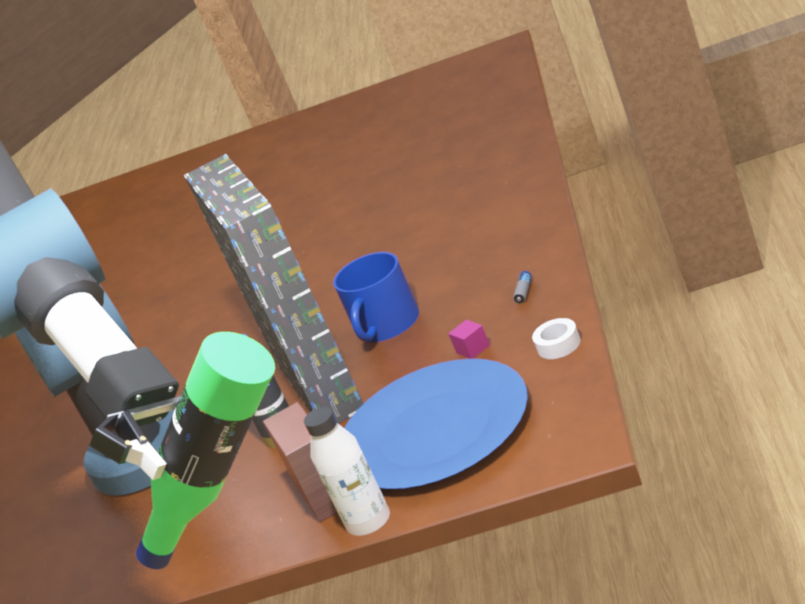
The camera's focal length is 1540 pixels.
camera to the bottle located at (345,473) distance pls
A rough figure will do. -> 151 cm from the camera.
In this picture, how far from the camera is the block located at (468,339)? A rough figure will do. -> The depth is 174 cm.
Work out how far the mug located at (376,296) is from the spot at pixel (402,329). A rough figure will do. -> My estimate is 6 cm.
